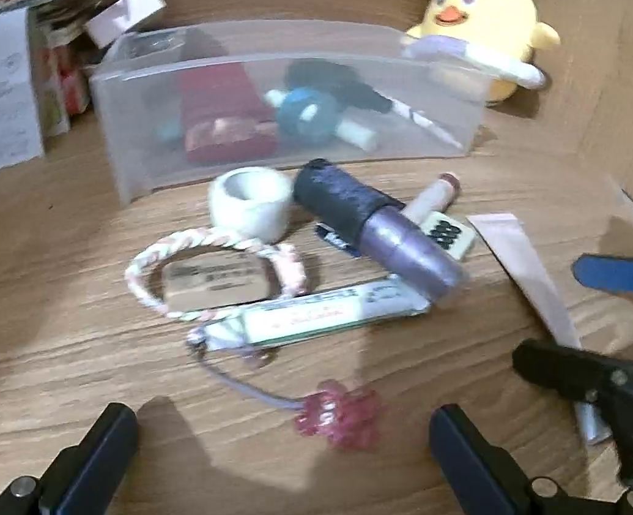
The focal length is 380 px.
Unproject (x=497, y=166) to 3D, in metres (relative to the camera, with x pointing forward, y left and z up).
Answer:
(0.281, -0.150, 0.079)

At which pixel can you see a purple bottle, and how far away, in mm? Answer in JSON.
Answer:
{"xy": [381, 227], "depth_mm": 152}

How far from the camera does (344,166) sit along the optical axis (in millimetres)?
244

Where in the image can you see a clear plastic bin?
(138, 111)

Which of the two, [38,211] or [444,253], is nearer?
[444,253]

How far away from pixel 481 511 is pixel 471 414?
0.057 metres

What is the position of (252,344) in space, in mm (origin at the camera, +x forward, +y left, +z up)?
(125, 22, -30)

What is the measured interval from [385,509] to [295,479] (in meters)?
0.031

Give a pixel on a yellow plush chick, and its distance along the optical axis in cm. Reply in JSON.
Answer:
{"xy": [479, 24], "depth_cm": 32.5}

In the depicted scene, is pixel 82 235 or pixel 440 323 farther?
pixel 82 235

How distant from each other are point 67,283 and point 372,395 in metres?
0.146

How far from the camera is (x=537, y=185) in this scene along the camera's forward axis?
270 millimetres

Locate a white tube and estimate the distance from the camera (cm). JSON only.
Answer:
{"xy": [327, 310], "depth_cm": 13.7}

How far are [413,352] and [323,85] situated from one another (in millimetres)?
150

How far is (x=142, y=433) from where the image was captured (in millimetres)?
105

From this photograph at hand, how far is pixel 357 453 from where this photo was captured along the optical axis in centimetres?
10.9

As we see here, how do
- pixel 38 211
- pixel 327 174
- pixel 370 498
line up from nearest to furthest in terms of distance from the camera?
pixel 370 498, pixel 327 174, pixel 38 211

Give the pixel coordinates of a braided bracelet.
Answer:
(290, 272)

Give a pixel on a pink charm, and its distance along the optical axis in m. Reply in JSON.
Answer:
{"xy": [339, 413], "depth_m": 0.118}

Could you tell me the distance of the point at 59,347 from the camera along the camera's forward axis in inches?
4.92

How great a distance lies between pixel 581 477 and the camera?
10.2 centimetres

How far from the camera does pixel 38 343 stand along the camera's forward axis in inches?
4.90

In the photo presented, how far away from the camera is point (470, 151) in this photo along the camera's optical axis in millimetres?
294
